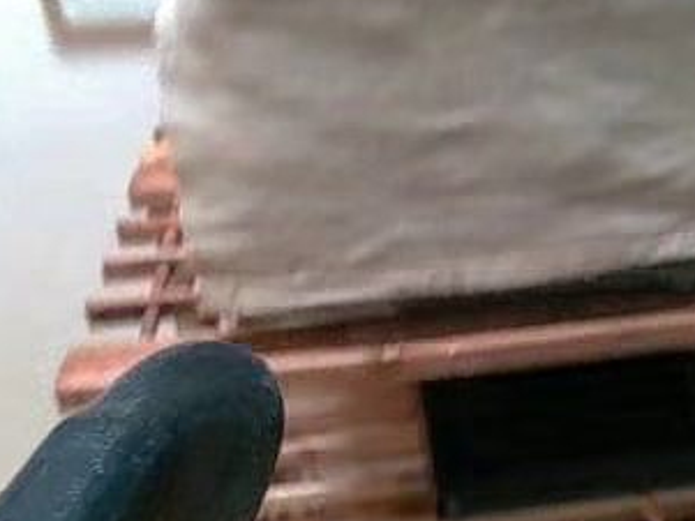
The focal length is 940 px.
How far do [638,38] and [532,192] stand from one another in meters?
0.077

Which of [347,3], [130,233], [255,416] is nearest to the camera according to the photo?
[255,416]

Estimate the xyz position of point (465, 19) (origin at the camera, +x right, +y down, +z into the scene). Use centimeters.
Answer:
(4.6, -9.3, 36.4)

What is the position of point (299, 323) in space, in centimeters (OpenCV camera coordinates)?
(-2.1, 3.0, 43.8)

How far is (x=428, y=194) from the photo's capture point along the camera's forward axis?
399 mm

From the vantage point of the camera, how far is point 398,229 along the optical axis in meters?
0.408

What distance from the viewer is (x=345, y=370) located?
427mm

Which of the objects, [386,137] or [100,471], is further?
[386,137]

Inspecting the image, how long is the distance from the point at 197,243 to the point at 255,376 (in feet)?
1.064

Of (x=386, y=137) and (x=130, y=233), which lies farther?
(x=130, y=233)

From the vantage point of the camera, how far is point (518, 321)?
16.78 inches

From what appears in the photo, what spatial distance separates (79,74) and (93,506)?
85.1cm

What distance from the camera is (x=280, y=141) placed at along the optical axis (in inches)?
15.45

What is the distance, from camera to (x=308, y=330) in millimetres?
441

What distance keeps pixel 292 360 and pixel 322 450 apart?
10.89 inches

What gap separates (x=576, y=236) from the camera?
406mm

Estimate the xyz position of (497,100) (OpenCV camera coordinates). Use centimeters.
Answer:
(6.1, -6.5, 37.8)

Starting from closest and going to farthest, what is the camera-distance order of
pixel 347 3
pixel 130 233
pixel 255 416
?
1. pixel 255 416
2. pixel 347 3
3. pixel 130 233

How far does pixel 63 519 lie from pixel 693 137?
0.365 metres

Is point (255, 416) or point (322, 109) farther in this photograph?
point (322, 109)

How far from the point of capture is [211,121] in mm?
392

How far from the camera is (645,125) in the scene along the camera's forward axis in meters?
0.382

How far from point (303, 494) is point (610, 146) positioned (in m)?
0.367
